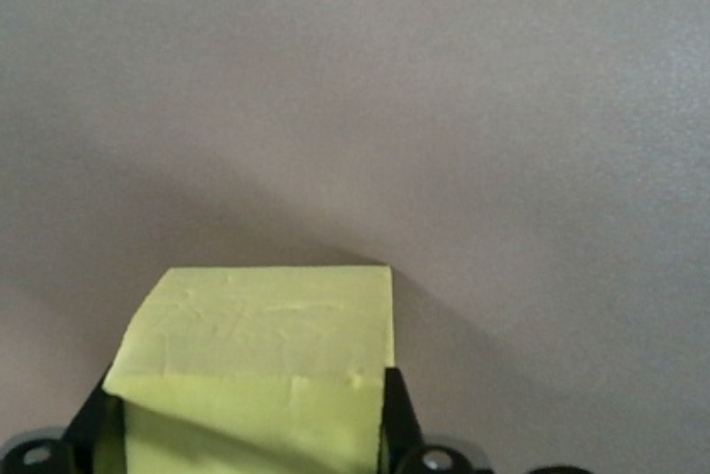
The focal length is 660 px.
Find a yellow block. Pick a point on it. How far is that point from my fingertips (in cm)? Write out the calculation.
Where the fingertips would meet: pixel (254, 419), depth ≈ 16.4 cm
Yellow block: pixel (247, 374), depth ≈ 13.4 cm
Forward = object depth − fingertip depth = 13.4 − 16.4 = -3.0 cm
Right of the fingertips ≈ 0.0 cm
Down from the fingertips ≈ -2.1 cm
Total distance = √(forward² + right² + down²) = √((-3.0)² + 0.0² + (-2.1)²) = 3.7 cm
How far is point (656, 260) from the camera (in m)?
0.17
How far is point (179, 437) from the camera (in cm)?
13.7
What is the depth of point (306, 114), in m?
0.17
